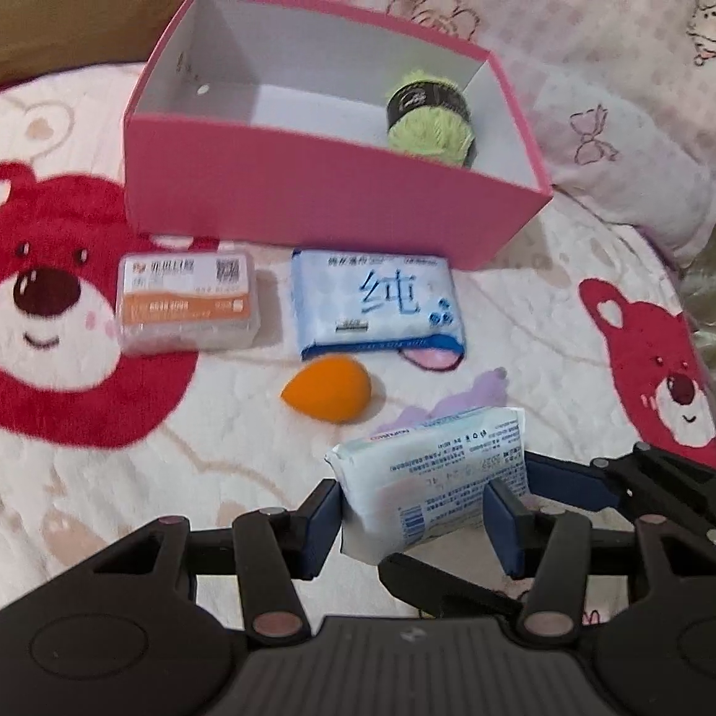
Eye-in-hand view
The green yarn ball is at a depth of 34cm.
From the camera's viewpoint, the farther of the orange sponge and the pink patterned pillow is the pink patterned pillow.
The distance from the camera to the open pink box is 24cm.
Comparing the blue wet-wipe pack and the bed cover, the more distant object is the blue wet-wipe pack.
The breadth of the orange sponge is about 5cm.
